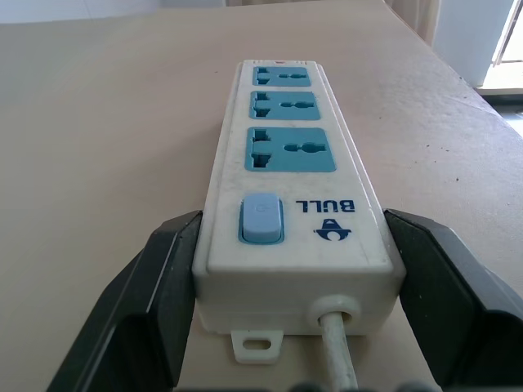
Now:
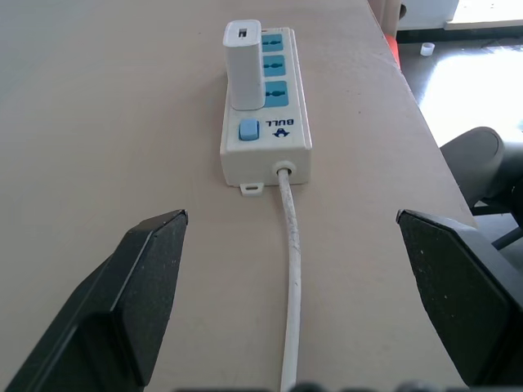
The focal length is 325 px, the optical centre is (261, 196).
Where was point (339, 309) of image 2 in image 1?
out of view
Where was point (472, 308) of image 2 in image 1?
on the gripper
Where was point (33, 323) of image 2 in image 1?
out of view
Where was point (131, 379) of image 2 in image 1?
on the gripper
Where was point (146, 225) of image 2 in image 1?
on the gripper
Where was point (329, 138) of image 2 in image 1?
hidden
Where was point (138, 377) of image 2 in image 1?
on the gripper
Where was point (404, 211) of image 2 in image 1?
on the gripper
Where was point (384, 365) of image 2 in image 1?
out of view
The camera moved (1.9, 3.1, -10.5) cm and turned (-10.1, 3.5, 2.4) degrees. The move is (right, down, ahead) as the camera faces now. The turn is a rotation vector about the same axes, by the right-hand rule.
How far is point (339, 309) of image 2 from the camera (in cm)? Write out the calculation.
Match in image 1: out of view, so can't triangulate
Estimated depth ≈ 16.4 cm
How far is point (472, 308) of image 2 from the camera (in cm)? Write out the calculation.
Match in image 1: it moves with the camera, so can't triangulate
Estimated depth ≈ 6.6 cm
